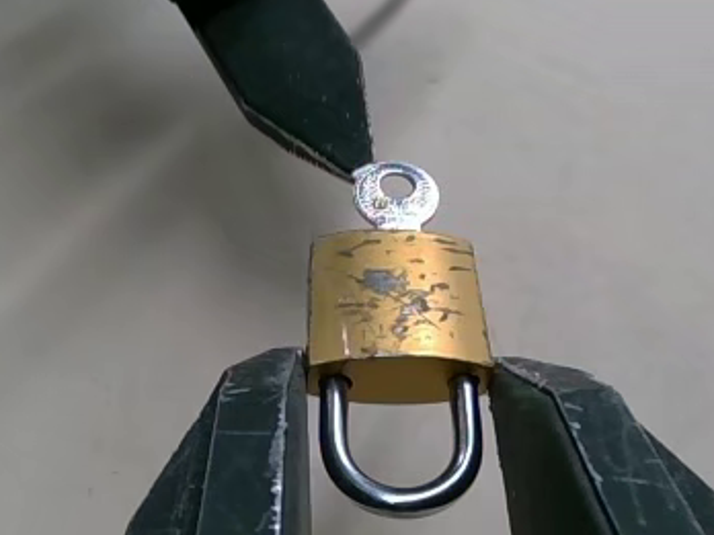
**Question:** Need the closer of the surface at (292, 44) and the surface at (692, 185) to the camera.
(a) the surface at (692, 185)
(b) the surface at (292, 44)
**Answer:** b

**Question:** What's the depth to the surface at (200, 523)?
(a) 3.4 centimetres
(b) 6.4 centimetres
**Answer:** b

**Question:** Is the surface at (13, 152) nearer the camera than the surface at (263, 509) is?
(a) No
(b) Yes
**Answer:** a

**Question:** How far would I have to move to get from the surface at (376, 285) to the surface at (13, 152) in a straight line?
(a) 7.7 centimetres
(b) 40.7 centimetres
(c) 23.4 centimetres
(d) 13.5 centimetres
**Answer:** d

